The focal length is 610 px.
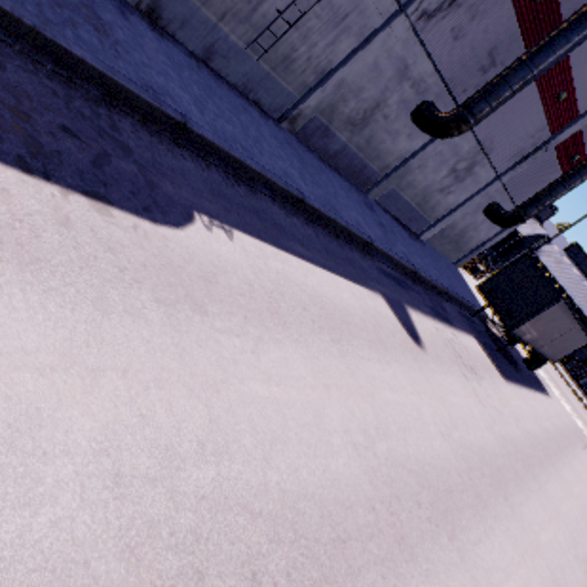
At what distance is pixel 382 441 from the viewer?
10.1m

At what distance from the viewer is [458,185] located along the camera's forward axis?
31404 mm

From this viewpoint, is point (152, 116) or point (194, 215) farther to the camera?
point (152, 116)

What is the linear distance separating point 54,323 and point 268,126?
14.1m

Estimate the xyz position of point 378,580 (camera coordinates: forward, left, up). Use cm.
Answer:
(714, -95, -332)

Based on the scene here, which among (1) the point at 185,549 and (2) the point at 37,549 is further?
(1) the point at 185,549

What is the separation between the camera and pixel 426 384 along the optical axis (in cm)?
1512

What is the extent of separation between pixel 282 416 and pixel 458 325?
65.8 feet

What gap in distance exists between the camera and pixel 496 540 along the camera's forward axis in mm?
11855

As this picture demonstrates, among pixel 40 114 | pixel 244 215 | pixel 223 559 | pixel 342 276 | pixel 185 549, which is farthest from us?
pixel 342 276

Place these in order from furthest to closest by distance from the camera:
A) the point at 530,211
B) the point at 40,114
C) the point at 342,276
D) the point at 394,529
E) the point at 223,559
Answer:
the point at 530,211, the point at 342,276, the point at 394,529, the point at 40,114, the point at 223,559

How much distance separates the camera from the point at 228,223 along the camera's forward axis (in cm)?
1067

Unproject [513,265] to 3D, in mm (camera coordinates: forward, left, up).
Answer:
(29158, -9922, 1288)

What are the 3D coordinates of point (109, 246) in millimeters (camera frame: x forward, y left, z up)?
(6776, 2130, 542)

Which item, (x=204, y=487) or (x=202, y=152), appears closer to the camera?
(x=204, y=487)

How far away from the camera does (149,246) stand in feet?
24.9

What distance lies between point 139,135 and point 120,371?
544 cm

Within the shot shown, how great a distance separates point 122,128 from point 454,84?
57.5 ft

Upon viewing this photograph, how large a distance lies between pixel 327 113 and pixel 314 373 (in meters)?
13.8

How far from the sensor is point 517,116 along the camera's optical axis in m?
28.4

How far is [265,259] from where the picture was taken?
36.3 ft

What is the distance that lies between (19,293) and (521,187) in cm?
3462

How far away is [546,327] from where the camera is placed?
31501 mm
